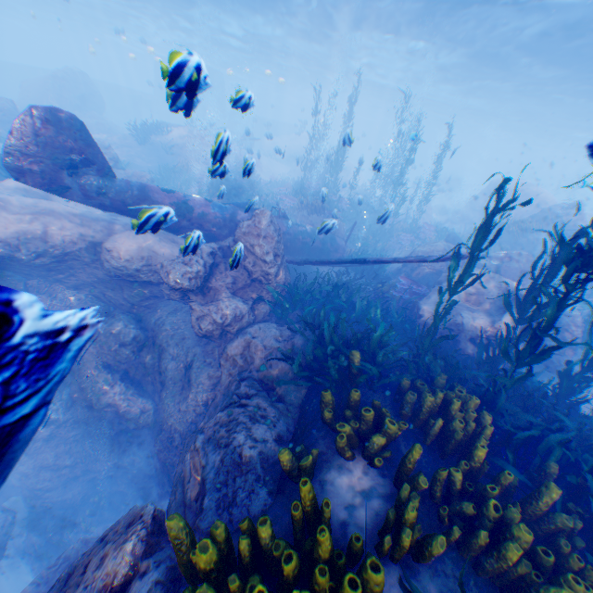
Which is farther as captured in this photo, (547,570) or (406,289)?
(406,289)

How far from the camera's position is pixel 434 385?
197 inches

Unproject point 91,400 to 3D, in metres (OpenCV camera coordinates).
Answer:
(-6.40, 3.25, 9.24)

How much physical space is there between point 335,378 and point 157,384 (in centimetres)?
571

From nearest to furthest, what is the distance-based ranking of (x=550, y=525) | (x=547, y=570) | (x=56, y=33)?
(x=547, y=570)
(x=550, y=525)
(x=56, y=33)

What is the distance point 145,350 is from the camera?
29.6 ft

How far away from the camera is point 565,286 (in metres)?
3.84

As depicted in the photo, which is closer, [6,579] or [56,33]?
[6,579]

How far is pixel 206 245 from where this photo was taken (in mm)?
8438

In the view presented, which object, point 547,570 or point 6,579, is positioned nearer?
point 547,570

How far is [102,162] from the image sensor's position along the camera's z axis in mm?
7391

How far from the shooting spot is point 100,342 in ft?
28.7

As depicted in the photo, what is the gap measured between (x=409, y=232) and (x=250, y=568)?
1959cm

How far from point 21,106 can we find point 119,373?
27.5 m

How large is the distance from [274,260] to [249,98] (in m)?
3.99

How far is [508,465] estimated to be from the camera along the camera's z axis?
3.92 m

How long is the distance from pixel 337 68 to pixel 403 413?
4034cm

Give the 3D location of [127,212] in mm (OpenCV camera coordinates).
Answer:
(-4594, -2278, 8055)

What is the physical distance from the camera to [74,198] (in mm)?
7297

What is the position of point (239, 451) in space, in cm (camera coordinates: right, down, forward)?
(-78, 213, 406)

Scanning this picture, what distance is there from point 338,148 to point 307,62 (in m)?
24.6

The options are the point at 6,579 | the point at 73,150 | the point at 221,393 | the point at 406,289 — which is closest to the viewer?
the point at 221,393

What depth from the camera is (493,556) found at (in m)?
2.83
